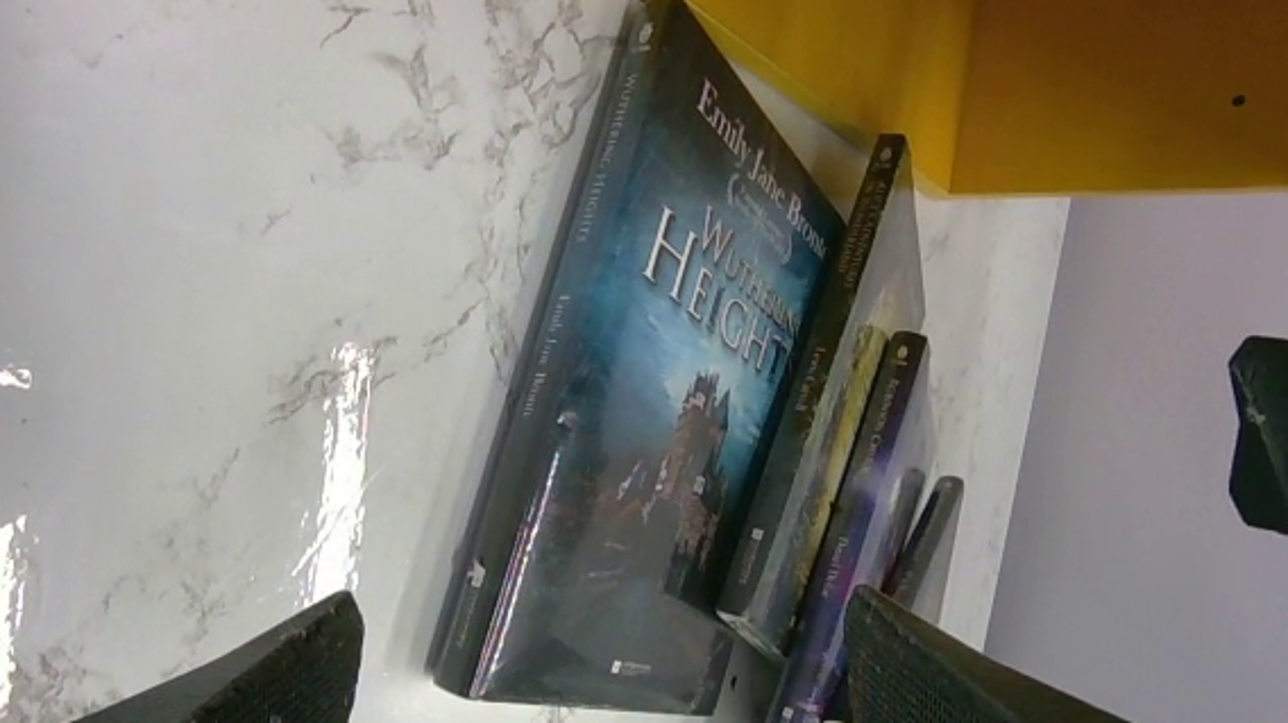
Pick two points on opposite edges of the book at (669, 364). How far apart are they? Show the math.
Real size ≈ 21.3 cm
Edge pixels: (564, 704), (752, 101)
Apparent size = √((752 - 564)² + (704 - 101)²) = 632 px
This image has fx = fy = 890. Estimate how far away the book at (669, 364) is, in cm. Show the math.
Distance = focal length · real size / apparent size = 890 · 21.3 / 632 = 30.0 cm
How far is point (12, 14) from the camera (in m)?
0.155
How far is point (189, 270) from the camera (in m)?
0.187
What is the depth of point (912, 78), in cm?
42.6
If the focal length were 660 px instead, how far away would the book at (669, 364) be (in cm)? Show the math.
Distance = focal length · real size / apparent size = 660 · 21.3 / 632 = 22.2 cm
